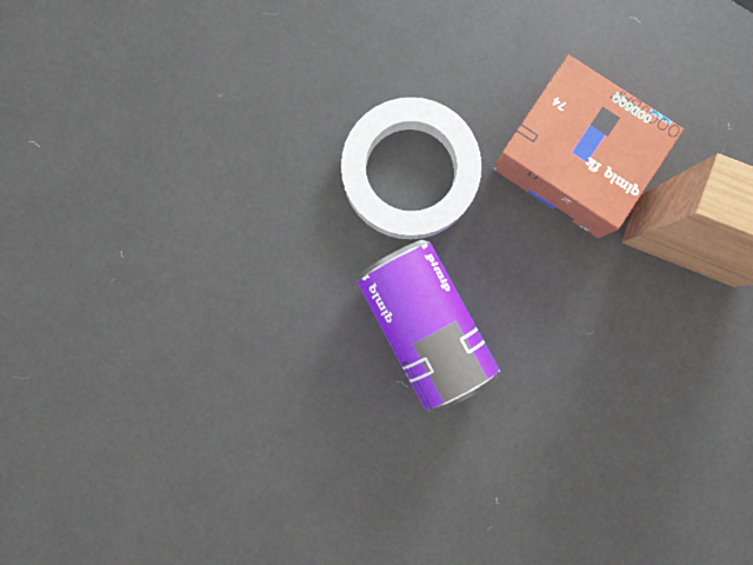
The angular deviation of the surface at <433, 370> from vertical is 64 degrees.
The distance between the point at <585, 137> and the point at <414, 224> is 0.150 metres.
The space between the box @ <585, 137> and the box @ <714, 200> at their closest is 0.009 metres.
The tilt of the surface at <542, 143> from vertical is 90 degrees.
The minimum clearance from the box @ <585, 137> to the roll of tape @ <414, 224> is 0.013 metres.
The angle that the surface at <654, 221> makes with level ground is 90 degrees.
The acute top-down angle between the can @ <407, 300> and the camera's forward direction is 29 degrees.
